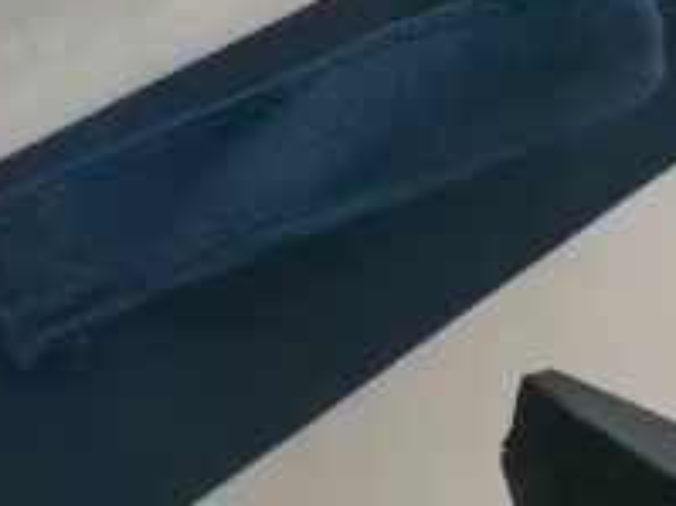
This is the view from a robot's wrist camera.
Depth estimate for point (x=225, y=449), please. 17.8 cm
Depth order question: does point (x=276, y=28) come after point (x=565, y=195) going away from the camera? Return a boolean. False
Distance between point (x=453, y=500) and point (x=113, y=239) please 9.6 cm
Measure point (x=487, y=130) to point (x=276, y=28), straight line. 4.5 cm
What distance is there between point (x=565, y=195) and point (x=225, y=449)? 8.3 cm
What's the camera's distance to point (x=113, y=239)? 15.4 cm
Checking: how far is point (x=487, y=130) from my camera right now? 19.3 cm
